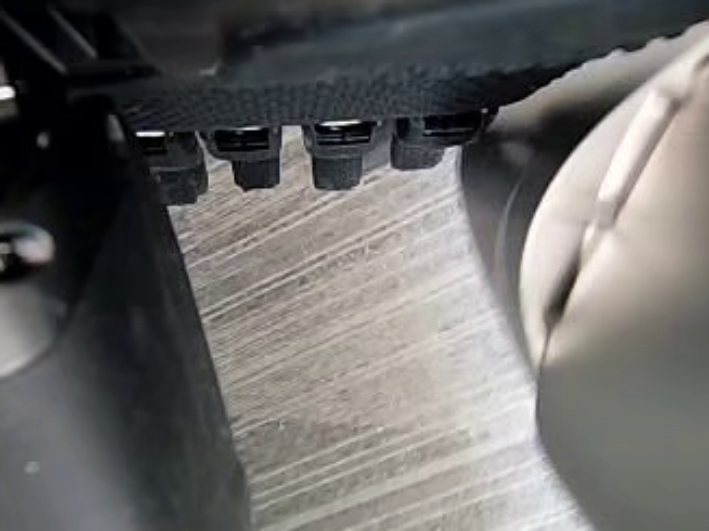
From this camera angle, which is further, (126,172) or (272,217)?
(272,217)

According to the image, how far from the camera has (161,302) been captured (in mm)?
62

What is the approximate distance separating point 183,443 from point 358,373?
1.933 ft

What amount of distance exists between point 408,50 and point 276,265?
0.581 metres

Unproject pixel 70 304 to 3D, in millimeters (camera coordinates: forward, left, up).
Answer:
(48, 22, -3)

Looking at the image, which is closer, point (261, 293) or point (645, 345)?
point (645, 345)

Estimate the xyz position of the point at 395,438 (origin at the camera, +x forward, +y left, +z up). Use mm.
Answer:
(653, -41, -174)

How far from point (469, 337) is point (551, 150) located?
52.6 cm

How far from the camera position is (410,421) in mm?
650

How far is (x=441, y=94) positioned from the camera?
0.289 ft

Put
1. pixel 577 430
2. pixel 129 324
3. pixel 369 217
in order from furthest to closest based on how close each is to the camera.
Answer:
pixel 369 217 → pixel 577 430 → pixel 129 324

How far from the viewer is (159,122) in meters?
0.084

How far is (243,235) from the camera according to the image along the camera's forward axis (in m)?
0.629

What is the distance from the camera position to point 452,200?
2.027ft

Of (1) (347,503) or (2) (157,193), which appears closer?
(2) (157,193)

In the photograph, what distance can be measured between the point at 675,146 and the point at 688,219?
0.016m

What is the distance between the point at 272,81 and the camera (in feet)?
0.201

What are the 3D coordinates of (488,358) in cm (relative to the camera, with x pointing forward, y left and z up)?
(63.8, -12.6, -9.0)

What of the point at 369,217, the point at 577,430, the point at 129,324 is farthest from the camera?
the point at 369,217

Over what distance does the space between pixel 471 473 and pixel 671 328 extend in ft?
2.043

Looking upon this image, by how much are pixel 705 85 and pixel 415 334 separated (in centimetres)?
53.3

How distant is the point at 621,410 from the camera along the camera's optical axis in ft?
0.243

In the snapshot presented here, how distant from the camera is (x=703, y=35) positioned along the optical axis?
11.1cm
